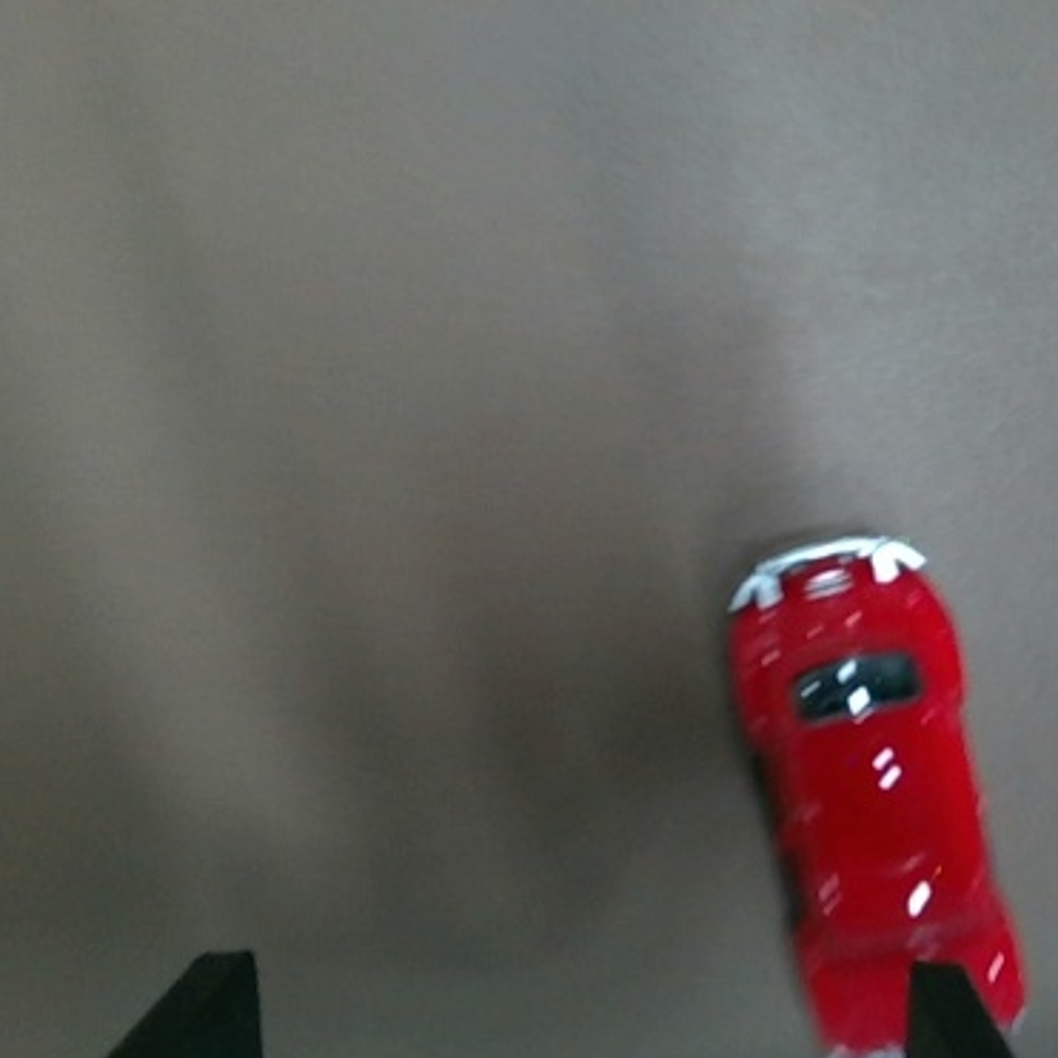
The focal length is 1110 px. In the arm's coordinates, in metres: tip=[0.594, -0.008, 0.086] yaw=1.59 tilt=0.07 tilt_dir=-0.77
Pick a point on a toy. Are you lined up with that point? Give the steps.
Toy: at (845, 654)
Going straight down, the gripper lands at: (630, 801)
Gap right in the picture: about 0.044 m
Gap up in the picture: about 0.038 m
Picture right, in the arm's axes = (cos(yaw), sin(yaw)) = (cos(1.59), sin(1.59)) = (-0.019, 1.000)
Picture up, in the arm's axes = (-sin(yaw), cos(yaw)) = (-1.000, -0.019)
Move = gap right * picture right + gap up * picture up = 0.044 * (-0.019, 1.000) + 0.038 * (-1.000, -0.019) = (-0.039, 0.043) m
Goal = tip + move = (0.594, -0.008) + (-0.039, 0.043) = (0.555, 0.035) m
Distance to move = sqrt((-0.039)^2 + 0.043^2) = 0.058 m
Lined up (within 0.02 m)? 0.058 >= 0.02, so no
